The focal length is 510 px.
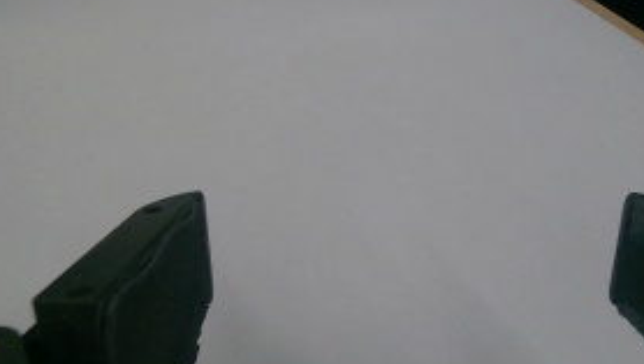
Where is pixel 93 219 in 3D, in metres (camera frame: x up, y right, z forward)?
(-0.012, -0.071, 0.164)

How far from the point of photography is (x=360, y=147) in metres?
0.215

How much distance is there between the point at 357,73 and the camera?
0.256 m

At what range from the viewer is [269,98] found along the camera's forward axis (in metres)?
0.226

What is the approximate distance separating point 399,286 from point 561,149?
0.135m

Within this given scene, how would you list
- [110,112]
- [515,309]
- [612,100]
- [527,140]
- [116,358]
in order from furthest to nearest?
[612,100] → [527,140] → [110,112] → [515,309] → [116,358]

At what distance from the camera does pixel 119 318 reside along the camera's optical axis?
6.6 cm

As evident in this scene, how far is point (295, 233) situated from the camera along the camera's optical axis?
17.5 cm

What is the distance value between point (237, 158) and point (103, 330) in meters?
0.134

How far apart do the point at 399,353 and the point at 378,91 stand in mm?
137

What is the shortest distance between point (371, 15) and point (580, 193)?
0.161 m

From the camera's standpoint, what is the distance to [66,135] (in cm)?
18.6

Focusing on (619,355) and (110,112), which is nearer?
(619,355)

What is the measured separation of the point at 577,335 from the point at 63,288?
163 mm

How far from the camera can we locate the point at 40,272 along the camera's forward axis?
0.148 meters

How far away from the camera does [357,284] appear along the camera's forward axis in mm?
165

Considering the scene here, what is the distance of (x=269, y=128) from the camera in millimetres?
211

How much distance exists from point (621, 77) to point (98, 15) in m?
0.318

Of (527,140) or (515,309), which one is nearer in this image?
(515,309)

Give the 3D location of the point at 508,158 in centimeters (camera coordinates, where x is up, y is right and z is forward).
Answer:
(1.1, 8.8, 23.1)

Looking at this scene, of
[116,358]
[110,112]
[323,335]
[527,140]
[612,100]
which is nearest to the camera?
[116,358]

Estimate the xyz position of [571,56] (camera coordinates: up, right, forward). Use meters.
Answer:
(0.086, 0.170, 0.329)

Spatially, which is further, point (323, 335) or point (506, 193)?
point (506, 193)
